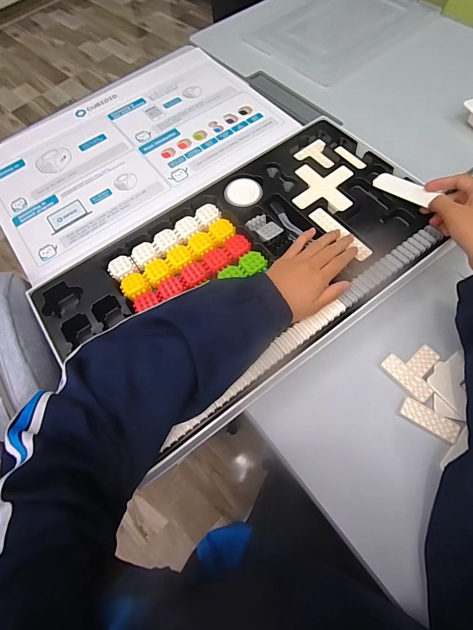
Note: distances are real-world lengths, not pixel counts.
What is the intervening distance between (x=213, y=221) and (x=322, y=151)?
0.217 meters

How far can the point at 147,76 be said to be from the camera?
702 millimetres

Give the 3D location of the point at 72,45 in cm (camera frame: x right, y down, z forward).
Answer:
(-107.6, -177.2, 206.4)

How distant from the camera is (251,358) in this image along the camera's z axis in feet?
1.124

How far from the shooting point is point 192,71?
0.685m

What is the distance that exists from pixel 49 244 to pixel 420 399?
23.26 inches

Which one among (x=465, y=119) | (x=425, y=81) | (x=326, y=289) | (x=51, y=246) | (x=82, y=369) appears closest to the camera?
(x=82, y=369)

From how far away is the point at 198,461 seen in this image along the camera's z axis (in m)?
0.934

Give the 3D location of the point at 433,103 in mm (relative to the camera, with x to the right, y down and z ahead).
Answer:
(386, -414, 615)

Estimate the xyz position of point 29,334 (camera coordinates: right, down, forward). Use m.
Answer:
(-0.274, 0.026, 0.416)

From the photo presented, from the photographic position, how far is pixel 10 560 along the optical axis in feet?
0.666

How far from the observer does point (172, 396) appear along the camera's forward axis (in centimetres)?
31.6

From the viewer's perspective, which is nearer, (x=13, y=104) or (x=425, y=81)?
(x=425, y=81)

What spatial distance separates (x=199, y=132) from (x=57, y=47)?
228.9 centimetres

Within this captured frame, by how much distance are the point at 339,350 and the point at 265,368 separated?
0.110 m

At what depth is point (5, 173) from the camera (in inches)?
23.67

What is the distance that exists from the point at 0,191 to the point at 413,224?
0.715 metres

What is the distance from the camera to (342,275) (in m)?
0.408

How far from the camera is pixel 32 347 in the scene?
1.354 feet

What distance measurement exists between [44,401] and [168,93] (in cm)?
66.4

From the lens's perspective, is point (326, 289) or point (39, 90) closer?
point (326, 289)

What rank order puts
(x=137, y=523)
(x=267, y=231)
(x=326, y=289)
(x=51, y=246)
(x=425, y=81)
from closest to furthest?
(x=326, y=289) → (x=267, y=231) → (x=51, y=246) → (x=425, y=81) → (x=137, y=523)

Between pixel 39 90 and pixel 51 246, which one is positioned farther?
pixel 39 90
